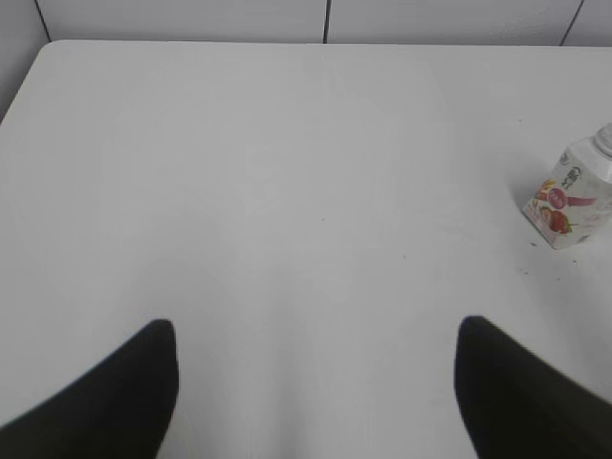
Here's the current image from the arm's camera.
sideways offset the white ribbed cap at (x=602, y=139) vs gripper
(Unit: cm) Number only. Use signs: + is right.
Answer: +23.6
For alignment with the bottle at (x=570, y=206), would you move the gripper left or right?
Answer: right
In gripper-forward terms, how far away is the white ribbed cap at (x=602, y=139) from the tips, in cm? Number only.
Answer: 28.4
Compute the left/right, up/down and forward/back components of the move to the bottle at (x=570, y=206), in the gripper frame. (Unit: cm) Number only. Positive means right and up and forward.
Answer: [+22.2, -6.4, +28.5]
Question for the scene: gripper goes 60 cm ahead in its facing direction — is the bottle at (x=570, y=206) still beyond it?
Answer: No
